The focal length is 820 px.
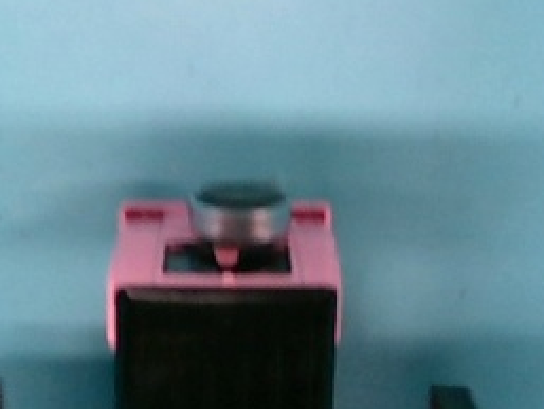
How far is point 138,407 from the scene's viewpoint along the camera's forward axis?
0.16m

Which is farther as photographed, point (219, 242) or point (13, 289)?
point (13, 289)

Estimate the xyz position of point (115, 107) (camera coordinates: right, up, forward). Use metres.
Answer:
(-0.039, 0.024, 0.201)

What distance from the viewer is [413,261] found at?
0.710ft

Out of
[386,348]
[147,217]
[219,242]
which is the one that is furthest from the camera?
[386,348]

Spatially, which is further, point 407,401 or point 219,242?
point 407,401

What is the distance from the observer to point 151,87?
20.1 centimetres

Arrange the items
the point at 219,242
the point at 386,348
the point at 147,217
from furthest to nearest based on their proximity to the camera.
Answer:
1. the point at 386,348
2. the point at 147,217
3. the point at 219,242

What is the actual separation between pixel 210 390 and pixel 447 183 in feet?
0.28

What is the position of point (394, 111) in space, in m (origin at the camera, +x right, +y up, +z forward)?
(0.031, 0.024, 0.207)

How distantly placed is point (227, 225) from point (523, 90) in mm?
90

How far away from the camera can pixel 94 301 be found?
21.2 cm

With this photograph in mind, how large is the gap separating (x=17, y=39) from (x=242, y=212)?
2.90 inches

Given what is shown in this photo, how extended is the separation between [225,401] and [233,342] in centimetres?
1.2

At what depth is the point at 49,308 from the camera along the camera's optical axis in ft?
0.69

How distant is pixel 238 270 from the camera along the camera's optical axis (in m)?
0.17

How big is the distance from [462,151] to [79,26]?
0.10 m

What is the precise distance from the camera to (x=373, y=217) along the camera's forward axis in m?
0.21

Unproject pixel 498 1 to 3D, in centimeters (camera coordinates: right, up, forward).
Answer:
(5.7, 5.1, 20.2)

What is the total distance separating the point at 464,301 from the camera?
22.0cm

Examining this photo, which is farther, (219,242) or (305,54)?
(305,54)

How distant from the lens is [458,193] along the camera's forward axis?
0.21m

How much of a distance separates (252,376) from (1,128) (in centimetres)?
8.9
